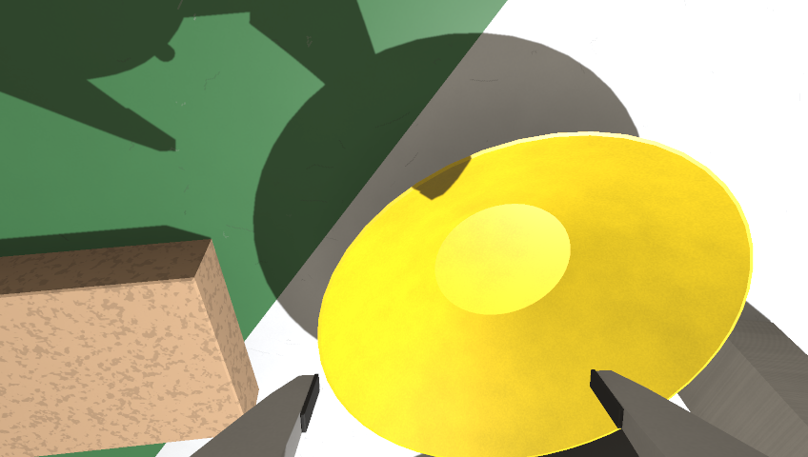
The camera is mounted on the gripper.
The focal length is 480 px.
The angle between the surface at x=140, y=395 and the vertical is 90 deg.
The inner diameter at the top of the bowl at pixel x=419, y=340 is 16 centimetres.
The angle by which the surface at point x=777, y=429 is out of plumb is 0 deg.
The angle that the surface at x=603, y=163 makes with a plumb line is 46 deg.
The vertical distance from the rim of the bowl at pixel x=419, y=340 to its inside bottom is 5 centimetres.
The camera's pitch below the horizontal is 57 deg.
